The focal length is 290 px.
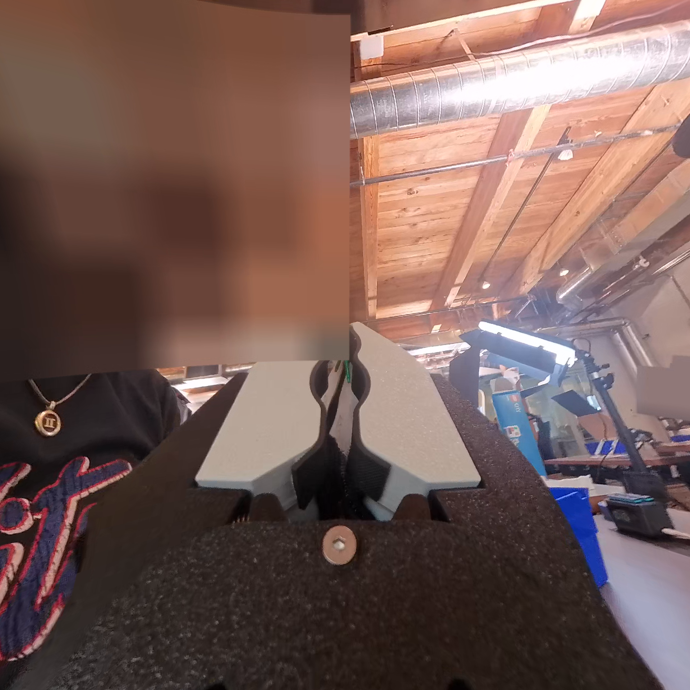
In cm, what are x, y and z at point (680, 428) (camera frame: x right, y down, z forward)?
(233.3, 58.4, 201.3)

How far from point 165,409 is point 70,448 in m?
0.124

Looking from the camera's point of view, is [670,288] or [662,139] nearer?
[662,139]

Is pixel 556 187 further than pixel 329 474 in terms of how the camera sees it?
Yes

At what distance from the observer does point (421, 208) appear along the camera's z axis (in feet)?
10.874

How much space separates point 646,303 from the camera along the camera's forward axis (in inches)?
180.76

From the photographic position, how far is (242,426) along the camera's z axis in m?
0.077

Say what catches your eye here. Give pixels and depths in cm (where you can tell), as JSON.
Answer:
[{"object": "stand", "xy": [523, 345], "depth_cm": 88.5}, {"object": "grey table", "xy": [653, 605], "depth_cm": 29.9}, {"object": "blue bin", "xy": [575, 530]}]

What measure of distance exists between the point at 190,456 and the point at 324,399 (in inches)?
3.11

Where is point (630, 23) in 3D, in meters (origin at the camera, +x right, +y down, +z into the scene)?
(1.944, -2.191, 1.971)

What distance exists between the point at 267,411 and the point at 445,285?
4.838m

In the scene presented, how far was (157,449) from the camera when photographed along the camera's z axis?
71 millimetres

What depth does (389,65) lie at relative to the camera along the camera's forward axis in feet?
6.702

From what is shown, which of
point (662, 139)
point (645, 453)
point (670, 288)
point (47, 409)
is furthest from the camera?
point (670, 288)

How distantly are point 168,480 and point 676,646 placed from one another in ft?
1.394

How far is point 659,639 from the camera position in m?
0.251

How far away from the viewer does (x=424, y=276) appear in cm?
457.4

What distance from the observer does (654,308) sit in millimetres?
4491
